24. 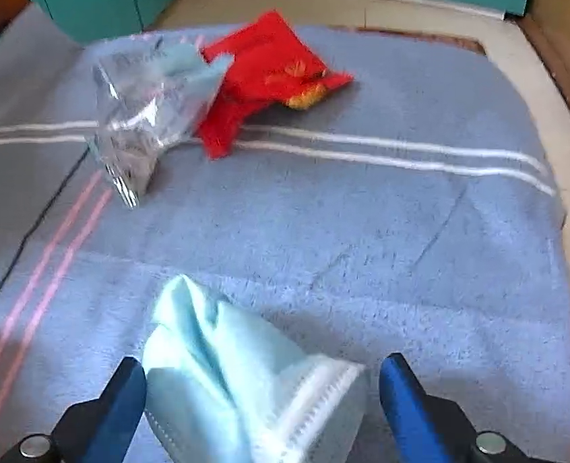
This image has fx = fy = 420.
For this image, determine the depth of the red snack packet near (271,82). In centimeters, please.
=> I'd say 20.6 centimetres.
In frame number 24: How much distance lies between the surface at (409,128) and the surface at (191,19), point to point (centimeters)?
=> 127.6 centimetres
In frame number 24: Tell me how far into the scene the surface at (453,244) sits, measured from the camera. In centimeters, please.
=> 16.6 centimetres or so.
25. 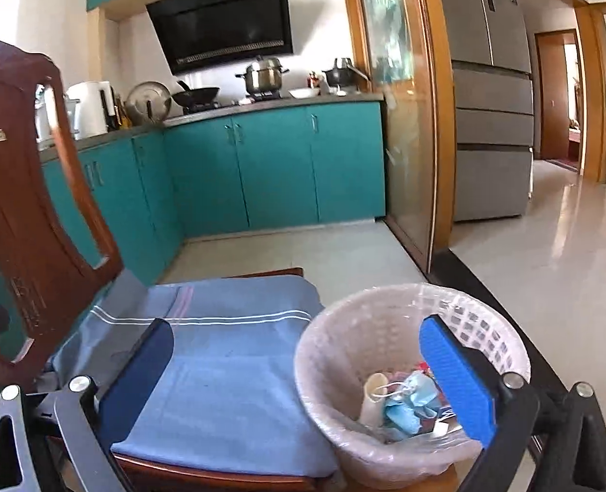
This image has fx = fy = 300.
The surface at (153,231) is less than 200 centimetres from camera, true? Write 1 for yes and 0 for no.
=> 1
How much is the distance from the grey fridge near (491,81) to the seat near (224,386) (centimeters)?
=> Best guess: 190.3 centimetres.
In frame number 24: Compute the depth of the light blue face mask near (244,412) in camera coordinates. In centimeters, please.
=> The light blue face mask near (244,412) sits about 9.6 centimetres away.
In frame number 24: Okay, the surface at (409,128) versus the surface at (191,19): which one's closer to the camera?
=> The surface at (409,128), it seems.
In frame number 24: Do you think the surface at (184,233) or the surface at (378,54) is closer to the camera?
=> That would be the surface at (184,233).
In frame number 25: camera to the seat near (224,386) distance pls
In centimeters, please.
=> About 34.6 centimetres.
